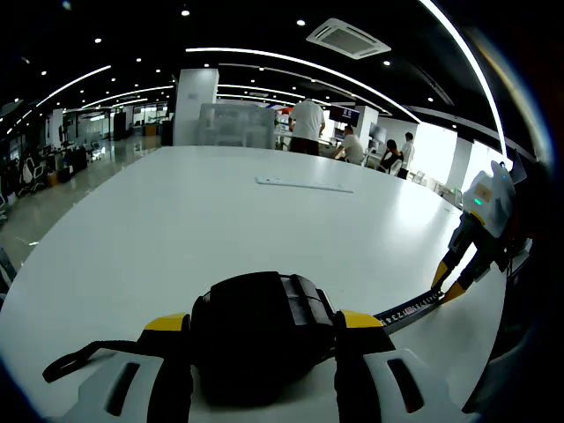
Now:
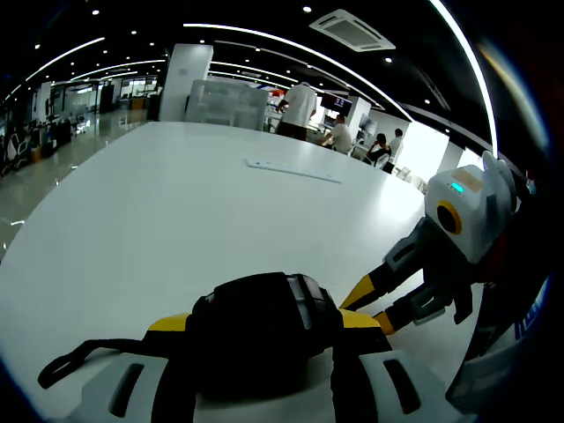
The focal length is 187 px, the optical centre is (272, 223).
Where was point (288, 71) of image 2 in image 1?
[294, 88]
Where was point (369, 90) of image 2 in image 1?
[375, 97]
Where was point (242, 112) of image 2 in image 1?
[253, 132]
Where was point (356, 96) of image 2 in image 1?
[363, 105]
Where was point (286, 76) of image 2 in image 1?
[293, 93]
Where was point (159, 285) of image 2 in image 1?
[168, 298]
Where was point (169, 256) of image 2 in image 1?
[180, 271]
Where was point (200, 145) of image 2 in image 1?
[212, 166]
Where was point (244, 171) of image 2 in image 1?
[256, 188]
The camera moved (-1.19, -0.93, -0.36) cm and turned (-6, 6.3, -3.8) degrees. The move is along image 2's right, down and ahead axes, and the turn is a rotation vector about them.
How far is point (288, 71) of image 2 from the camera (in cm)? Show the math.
Same point in image 1: (294, 88)
Lens distortion: too large to triangulate
Estimated depth ≈ 473.1 cm
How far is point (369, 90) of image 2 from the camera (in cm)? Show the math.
Same point in image 1: (375, 97)
Lens distortion: too large to triangulate
Estimated depth ≈ 389.9 cm
